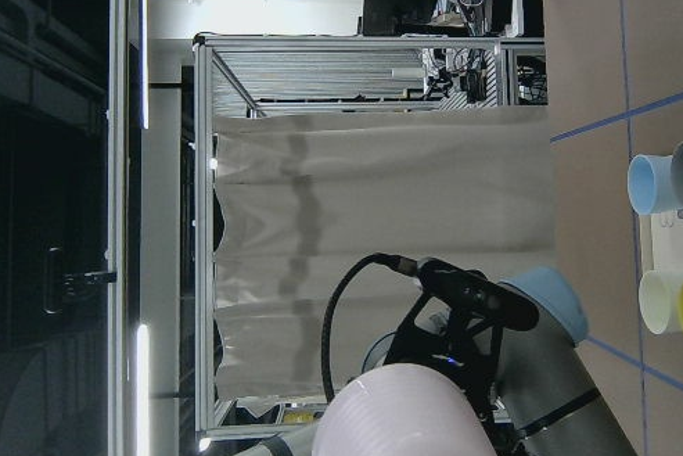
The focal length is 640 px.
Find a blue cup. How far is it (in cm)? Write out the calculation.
Position in the image: (649, 182)
Endpoints: (647, 155), (656, 213)
Apparent size = √((656 − 647)² + (213 − 155)²) = 59 px
Physical size ≈ 7.0 cm
Distance = focal length × physical size / apparent size = 640 × 7.0 / 59 = 75.9 cm
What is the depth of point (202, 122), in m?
1.94
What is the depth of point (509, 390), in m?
0.51
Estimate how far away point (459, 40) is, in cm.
212.3
